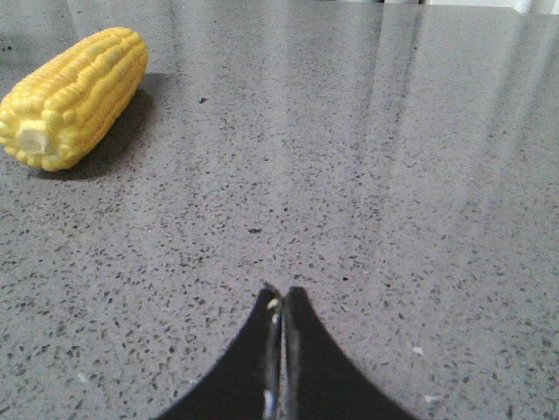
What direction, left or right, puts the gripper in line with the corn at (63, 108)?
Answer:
Left.
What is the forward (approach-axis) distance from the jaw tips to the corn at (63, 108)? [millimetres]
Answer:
Approx. 123 mm.
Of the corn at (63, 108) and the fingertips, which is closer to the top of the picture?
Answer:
The corn at (63, 108).
